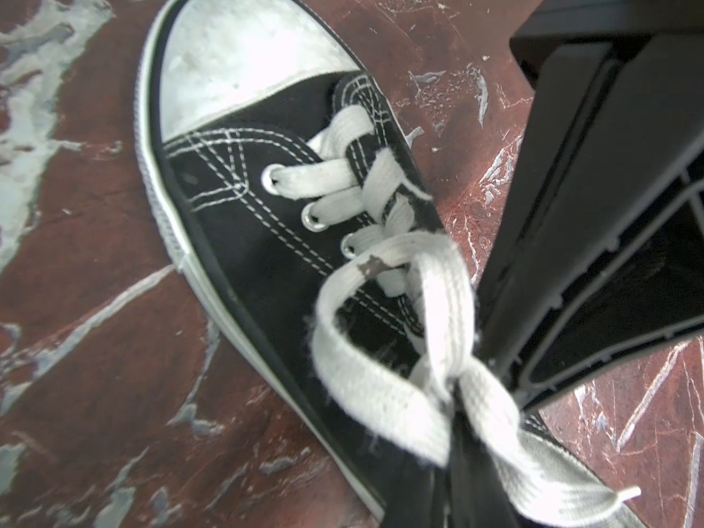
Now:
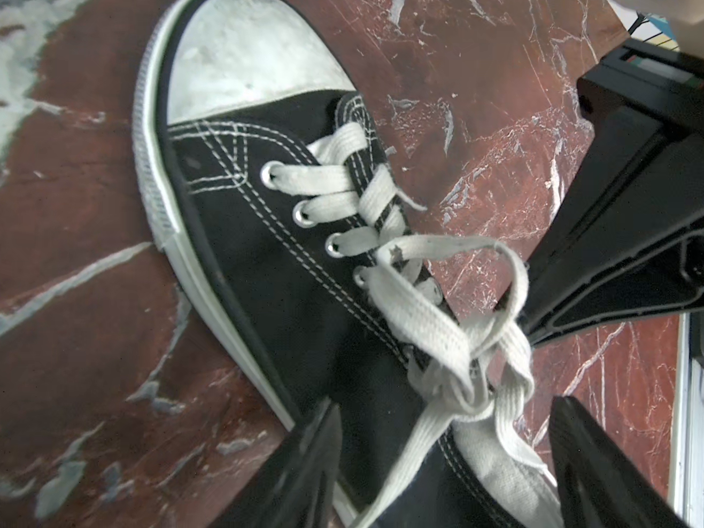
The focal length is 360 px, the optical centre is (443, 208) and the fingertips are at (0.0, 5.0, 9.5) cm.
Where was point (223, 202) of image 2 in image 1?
[226, 216]
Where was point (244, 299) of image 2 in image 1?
[258, 316]
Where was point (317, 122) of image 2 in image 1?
[316, 113]
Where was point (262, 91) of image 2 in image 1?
[250, 89]
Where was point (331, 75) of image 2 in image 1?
[326, 57]
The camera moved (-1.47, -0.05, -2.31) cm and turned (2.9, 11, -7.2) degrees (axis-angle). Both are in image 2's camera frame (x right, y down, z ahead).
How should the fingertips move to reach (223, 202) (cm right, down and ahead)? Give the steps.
In image 1: (226, 216)
Lens distortion: small
With the camera's turn undone = (226, 216) rotated by (-2.9, -11, 7.2) degrees = (118, 201)
Disparity in x = 118 − 223 = -105 px
Pixels from centre = 118 − 443 = -325 px
Depth = (focal length × move right − pixels from centre × move ahead) / disparity = (360 × (-1.47) − (-325) × (-2.31)) / (-105) = (-529.2 − 750.75) / (-105) = -1279.95 / (-105) = 12.2 cm
Right of the camera = (x − centre x) × depth / focal length = (223 − 443) × 12.2 / 360 = -7.5 cm
Down from the camera = (y − centre y) × depth / focal length = (202 − 208) × 12.2 / 360 = -0.2 cm
From the fingertips = (right, down, depth) − fingertips = (-7.5, -0.2, 12.2) − (0.0, 5.0, 9.5) = (-7.5, -5.2, 2.7) cm
Is that point where the fingertips would close? no
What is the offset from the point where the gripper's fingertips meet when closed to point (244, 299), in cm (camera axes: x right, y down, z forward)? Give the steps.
In image 1: (258, 316)
Lens distortion: small
With the camera's turn undone = (258, 316) rotated by (-2.9, -11, 7.2) degrees = (140, 320)
Disparity in x = 140 − 244 = -104 px
Pixels from centre = 140 − 443 = -303 px
Depth = (focal length × move right − pixels from centre × move ahead) / disparity = (360 × (-1.47) − (-303) × (-2.31)) / (-104) = (-529.2 − 699.93) / (-104) = -1229.13 / (-104) = 11.8 cm
Right of the camera ≈ -6.6 cm
Down from the camera ≈ 2.8 cm
From the fingertips = (right, down, depth) − fingertips = (-6.6, 2.8, 11.8) − (0.0, 5.0, 9.5) = (-6.6, -2.2, 2.3) cm
Is that point where the fingertips would close? no
